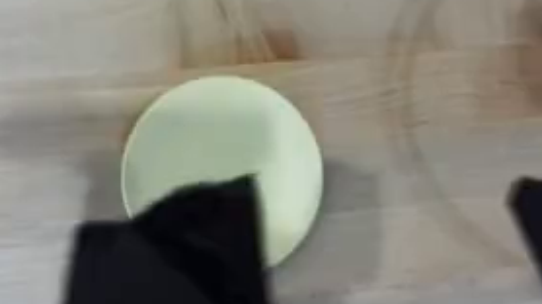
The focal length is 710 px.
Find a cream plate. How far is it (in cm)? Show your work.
Position in the image: (221, 154)
Edge pixels: (133, 127), (322, 194)
Apparent size = √((322 - 133)² + (194 - 127)²) = 201 px
Real size ≈ 11.5 cm
Distance = focal length · real size / apparent size = 710 · 11.5 / 201 = 40.6 cm
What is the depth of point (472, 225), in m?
0.433
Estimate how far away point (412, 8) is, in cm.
43.3
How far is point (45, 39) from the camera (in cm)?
39.6
